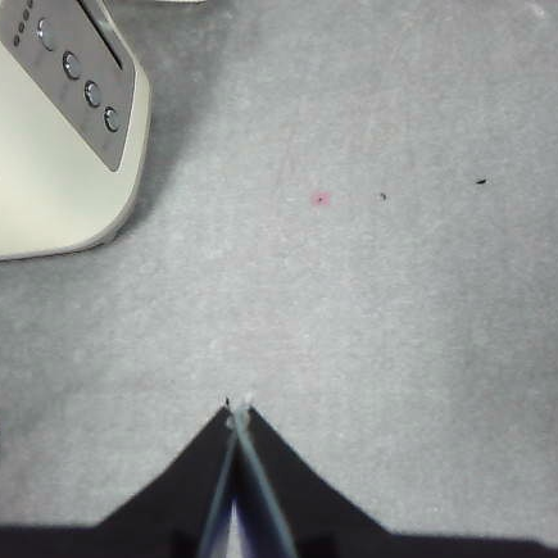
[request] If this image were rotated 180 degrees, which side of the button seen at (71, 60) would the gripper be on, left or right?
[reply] left
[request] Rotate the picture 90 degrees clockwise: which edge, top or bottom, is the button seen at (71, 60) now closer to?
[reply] top
